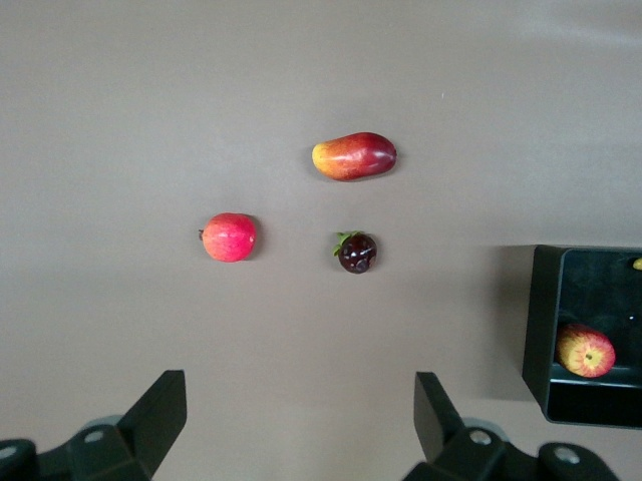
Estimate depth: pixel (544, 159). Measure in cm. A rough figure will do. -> 57 cm.
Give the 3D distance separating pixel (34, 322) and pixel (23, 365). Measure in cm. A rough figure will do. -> 9 cm.
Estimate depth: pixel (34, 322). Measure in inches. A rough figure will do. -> 28 in.
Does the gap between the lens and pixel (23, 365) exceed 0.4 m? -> Yes.
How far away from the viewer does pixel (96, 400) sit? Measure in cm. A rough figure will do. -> 71 cm.
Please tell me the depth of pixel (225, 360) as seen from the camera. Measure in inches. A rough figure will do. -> 27 in.
